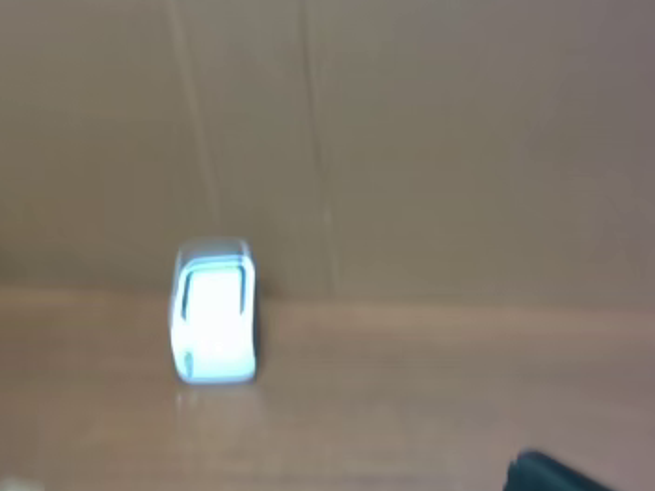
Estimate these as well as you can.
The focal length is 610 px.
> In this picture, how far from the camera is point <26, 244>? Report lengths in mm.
862 millimeters
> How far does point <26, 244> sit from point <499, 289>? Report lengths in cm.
66.4 centimeters
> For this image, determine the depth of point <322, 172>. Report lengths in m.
0.692 meters
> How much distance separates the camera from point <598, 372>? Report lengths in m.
0.627 meters
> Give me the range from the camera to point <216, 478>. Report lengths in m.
0.539 meters
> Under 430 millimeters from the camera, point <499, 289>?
no
